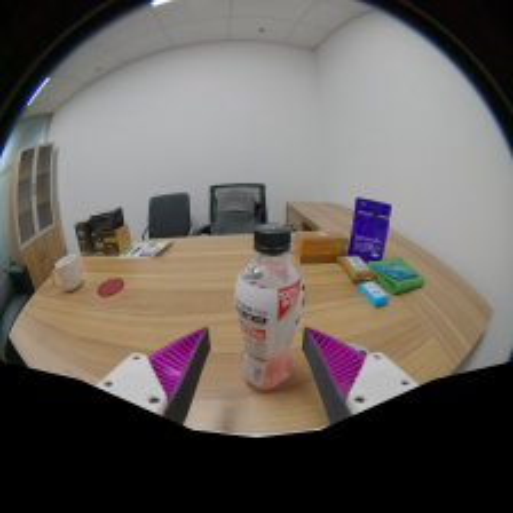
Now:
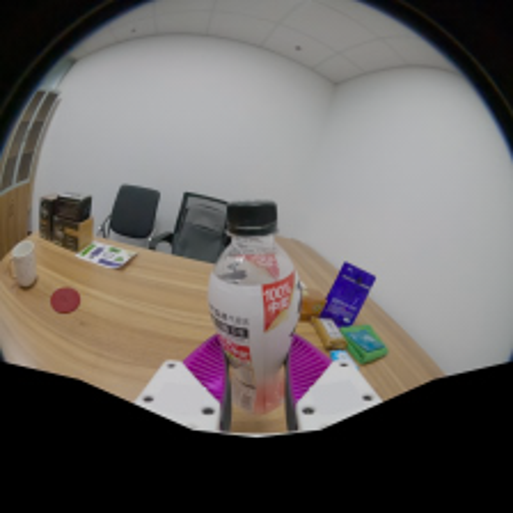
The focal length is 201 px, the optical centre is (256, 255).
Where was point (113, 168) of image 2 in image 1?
[138, 186]
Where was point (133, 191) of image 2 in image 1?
[163, 200]
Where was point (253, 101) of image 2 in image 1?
[244, 89]
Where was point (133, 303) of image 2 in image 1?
[171, 274]
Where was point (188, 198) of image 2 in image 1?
[215, 190]
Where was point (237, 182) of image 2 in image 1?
[256, 164]
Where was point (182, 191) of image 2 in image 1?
[207, 185]
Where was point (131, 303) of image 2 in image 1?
[169, 275]
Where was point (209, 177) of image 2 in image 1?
[230, 167]
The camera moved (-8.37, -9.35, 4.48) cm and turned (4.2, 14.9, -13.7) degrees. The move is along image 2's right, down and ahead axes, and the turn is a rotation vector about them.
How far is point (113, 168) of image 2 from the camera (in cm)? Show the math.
Same point in image 1: (138, 186)
Lens distortion: too large to triangulate
Depth by eye: about 130.4 cm
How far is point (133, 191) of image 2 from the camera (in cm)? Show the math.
Same point in image 1: (163, 200)
Lens distortion: too large to triangulate
Depth by eye: about 125.0 cm
